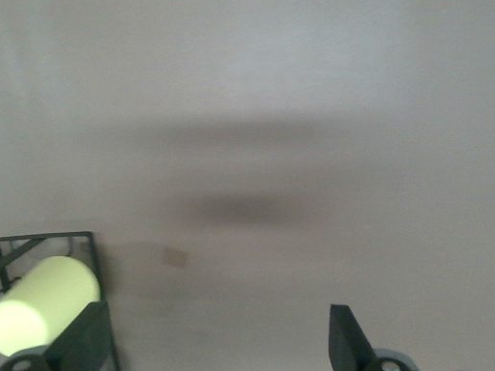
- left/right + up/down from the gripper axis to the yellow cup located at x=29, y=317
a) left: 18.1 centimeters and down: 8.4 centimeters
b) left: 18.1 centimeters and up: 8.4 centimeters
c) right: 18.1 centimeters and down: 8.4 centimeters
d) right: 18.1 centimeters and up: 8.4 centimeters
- a
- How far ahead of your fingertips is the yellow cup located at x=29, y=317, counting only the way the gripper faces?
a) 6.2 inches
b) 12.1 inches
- a
